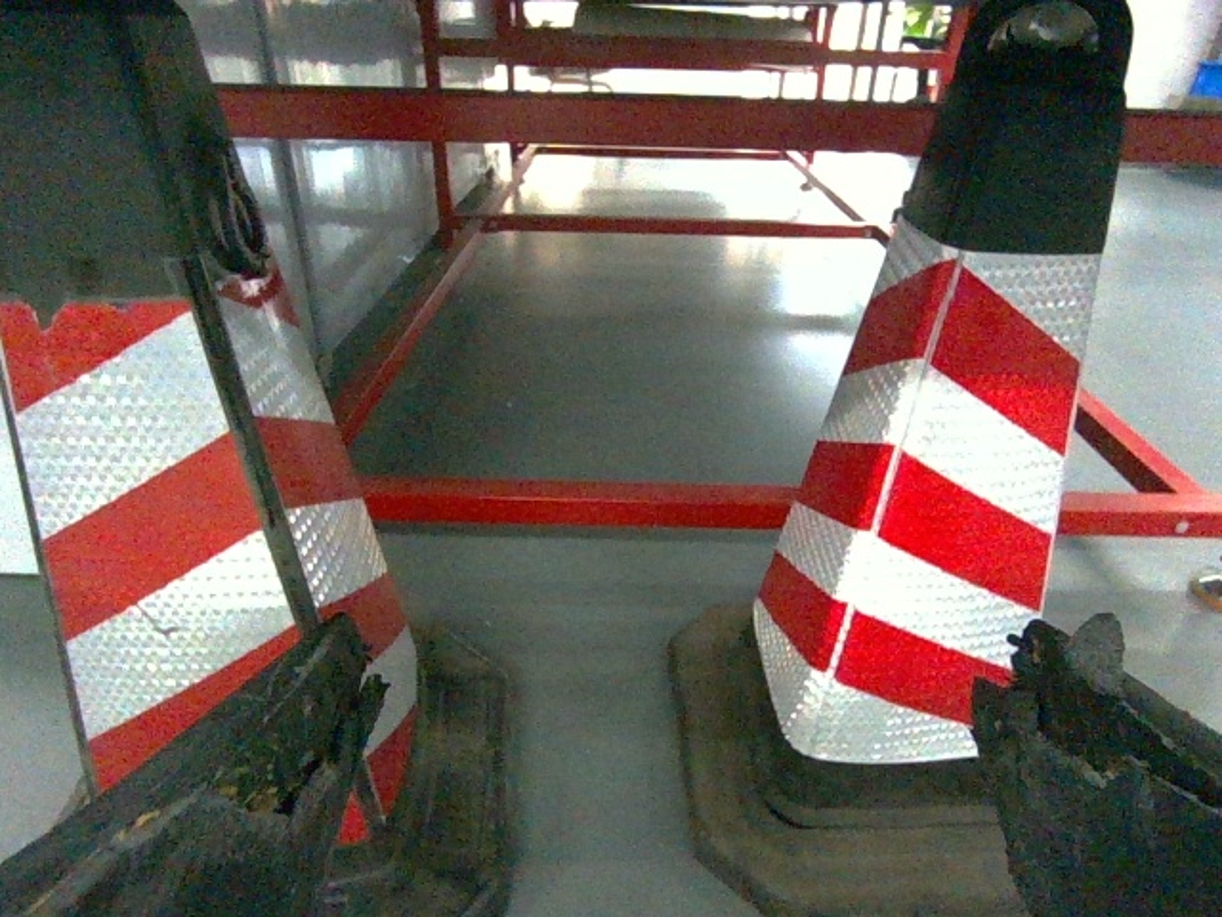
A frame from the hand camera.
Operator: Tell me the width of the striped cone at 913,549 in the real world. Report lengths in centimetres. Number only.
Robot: 18.6
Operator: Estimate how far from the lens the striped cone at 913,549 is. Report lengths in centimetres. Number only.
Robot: 55.7
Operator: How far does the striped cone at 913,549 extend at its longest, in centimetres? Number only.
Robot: 40.9
